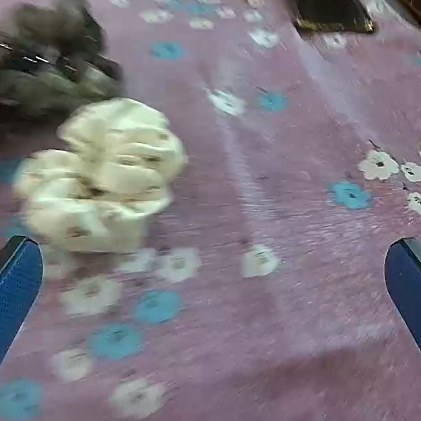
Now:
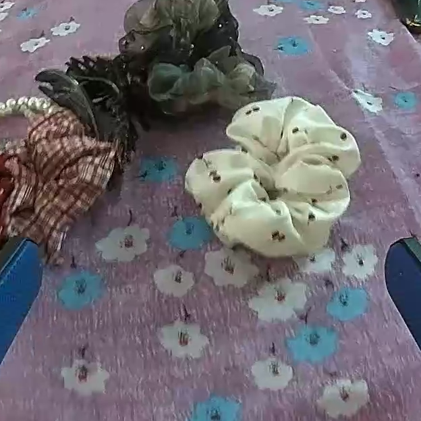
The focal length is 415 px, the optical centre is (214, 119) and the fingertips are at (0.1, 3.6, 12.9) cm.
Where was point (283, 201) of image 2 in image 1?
[94, 200]
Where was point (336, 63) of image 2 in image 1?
[204, 66]
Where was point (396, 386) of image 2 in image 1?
[192, 394]
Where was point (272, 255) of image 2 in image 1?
[81, 251]
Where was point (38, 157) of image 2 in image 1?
out of view
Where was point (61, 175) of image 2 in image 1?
out of view
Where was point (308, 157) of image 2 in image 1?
[121, 157]
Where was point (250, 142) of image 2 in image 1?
[81, 143]
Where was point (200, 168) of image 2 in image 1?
[29, 167]
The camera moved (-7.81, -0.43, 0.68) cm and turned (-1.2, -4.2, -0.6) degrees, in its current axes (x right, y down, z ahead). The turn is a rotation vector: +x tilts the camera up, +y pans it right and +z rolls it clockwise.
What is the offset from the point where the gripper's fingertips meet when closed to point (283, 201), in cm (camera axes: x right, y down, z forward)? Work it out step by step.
Match in image 1: (94, 200)
Lens distortion: small
Without the rotation = (94, 200) rotated by (1.2, 4.2, 0.6) degrees = (126, 189)
Shift in x = 126 - 283 = -157 px
Pixels from centre = 126 - 214 = -88 px
Depth = (focal length * move right - pixels from centre * move ahead) / shift = (415 * (-7.81) - (-88) * 0.68) / (-157) = (-3241.15 - (-59.84)) / (-157) = -3181.31 / (-157) = 20.3 cm
Right of the camera = (x - centre x) * depth / focal length = (283 - 214) * 20.3 / 415 = 3.4 cm
Down from the camera = (y - centre y) * depth / focal length = (201 - 119) * 20.3 / 415 = 4.0 cm
From the fingertips = (right, down, depth) - fingertips = (3.4, 4.0, 20.3) - (0.1, 3.6, 12.9) = (3.3, 0.4, 7.4) cm
Between the fingers? no
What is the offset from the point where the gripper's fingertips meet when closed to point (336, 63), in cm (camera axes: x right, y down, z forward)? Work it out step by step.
Match in image 1: (204, 66)
Lens distortion: small
Without the rotation = (204, 66) rotated by (1.2, 4.2, 0.6) degrees = (235, 57)
Shift in x = 235 - 336 = -101 px
Pixels from centre = 235 - 214 = 21 px
Depth = (focal length * move right - pixels from centre * move ahead) / shift = (415 * (-7.81) - 21 * 0.68) / (-101) = (-3241.15 - 14.28) / (-101) = -3255.43 / (-101) = 32.2 cm
Right of the camera: about 9.8 cm
Down from the camera: about -4.4 cm
From the fingertips = (right, down, depth) - fingertips = (9.8, -4.4, 32.2) - (0.1, 3.6, 12.9) = (9.7, -8.0, 19.3) cm
Between the fingers? no
